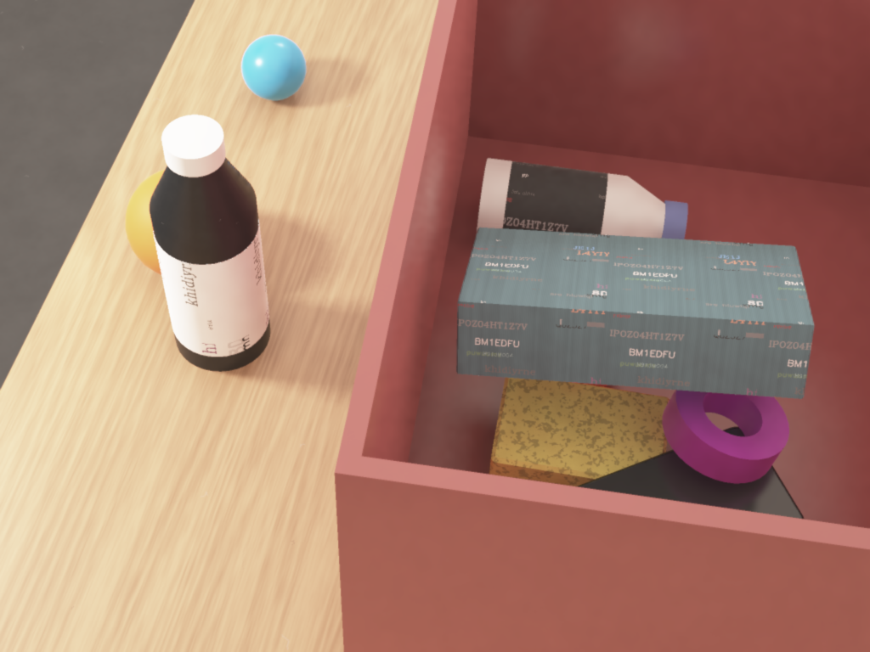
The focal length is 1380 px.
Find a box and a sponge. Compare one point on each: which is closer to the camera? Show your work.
Box: at (635, 312), depth ~ 64.6 cm
Sponge: at (573, 430), depth ~ 72.8 cm
Comparison: 64.6 < 72.8
Closer: box
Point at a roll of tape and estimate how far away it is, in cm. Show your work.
Location: (724, 446)
Opposite edges: (664, 433), (786, 442)
Span in pixels = sqrt((786 - 664)**2 + (442 - 433)**2) = 122 px
True span ~ 6.1 cm
Distance from the camera = focal length * true span / span in pixels = 1380 * 6.1 / 122 = 69.0 cm
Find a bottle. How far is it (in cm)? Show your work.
Location: (574, 202)
Opposite edges: (481, 194), (686, 219)
Span in pixels = sqrt((686 - 481)**2 + (219 - 194)**2) = 207 px
True span ~ 12.3 cm
Distance from the camera = focal length * true span / span in pixels = 1380 * 12.3 / 207 = 82.0 cm
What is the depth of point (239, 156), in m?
0.894
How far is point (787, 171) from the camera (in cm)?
89.0
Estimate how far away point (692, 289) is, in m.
0.669
